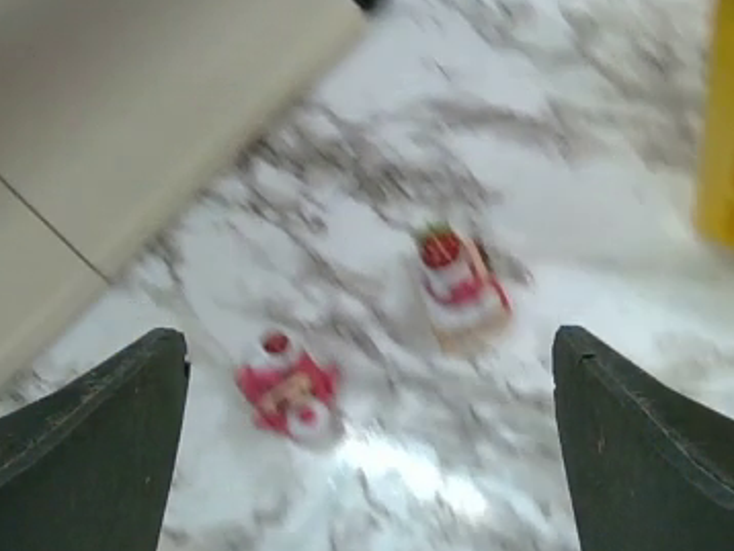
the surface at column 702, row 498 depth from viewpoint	3.0 inches.
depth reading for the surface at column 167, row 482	5.4 inches.
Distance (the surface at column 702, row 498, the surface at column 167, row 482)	3.6 inches.
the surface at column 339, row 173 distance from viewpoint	19.2 inches.
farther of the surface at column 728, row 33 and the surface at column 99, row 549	The surface at column 728, row 33.
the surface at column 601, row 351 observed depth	5.0 inches.
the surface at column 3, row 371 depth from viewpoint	18.3 inches.
